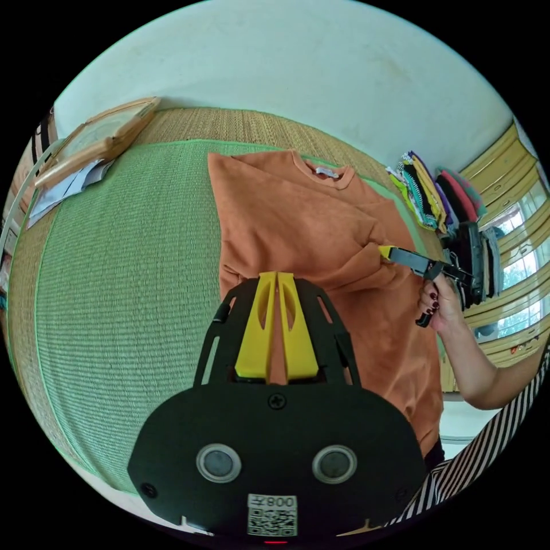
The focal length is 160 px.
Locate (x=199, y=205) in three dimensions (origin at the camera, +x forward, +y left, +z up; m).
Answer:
(0.284, 0.158, 0.151)

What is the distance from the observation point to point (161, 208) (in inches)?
10.05

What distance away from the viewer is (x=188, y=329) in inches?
8.69

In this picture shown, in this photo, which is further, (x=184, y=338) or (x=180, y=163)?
(x=180, y=163)

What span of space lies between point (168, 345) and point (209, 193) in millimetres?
300

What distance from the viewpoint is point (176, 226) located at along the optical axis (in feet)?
0.847

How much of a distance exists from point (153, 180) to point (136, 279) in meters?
0.239

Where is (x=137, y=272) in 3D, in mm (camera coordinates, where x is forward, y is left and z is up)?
(213, 236, 13)

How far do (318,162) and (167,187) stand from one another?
48.8 centimetres

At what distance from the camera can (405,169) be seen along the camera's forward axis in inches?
26.79

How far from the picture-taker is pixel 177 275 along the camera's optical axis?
0.782ft

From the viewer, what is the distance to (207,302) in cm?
24.3

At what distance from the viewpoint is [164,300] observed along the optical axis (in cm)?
22.0

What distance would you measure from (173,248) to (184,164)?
240 mm

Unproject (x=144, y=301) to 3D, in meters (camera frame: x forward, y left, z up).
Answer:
(0.207, 0.212, -0.033)

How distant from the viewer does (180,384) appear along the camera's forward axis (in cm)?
19.0

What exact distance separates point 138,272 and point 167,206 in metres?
0.144

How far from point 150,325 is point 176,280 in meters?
0.085

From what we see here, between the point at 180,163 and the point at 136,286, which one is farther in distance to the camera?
the point at 180,163

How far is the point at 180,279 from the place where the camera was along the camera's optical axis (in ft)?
0.783
